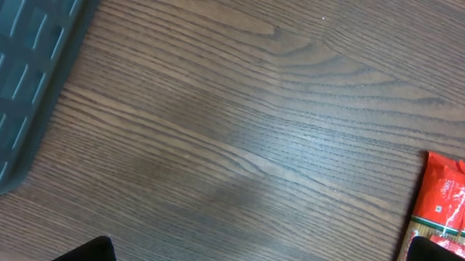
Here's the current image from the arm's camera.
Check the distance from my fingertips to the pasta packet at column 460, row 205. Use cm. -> 24.2
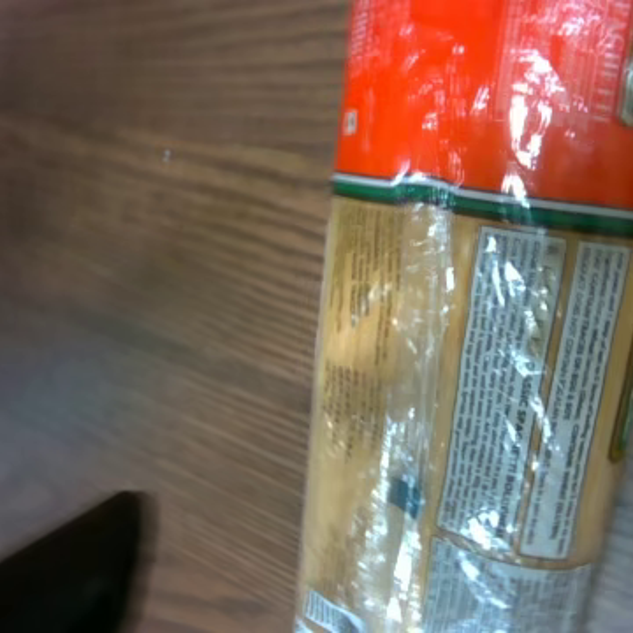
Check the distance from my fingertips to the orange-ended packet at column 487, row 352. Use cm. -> 4.5
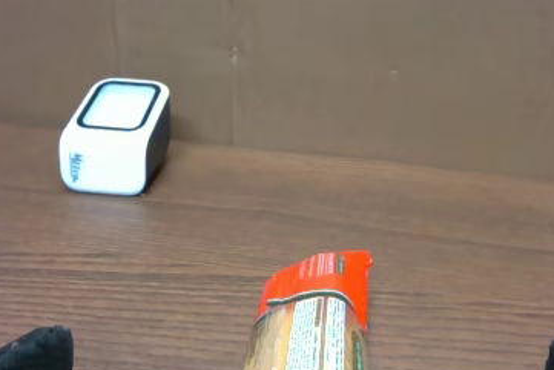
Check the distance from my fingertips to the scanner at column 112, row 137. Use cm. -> 44.8
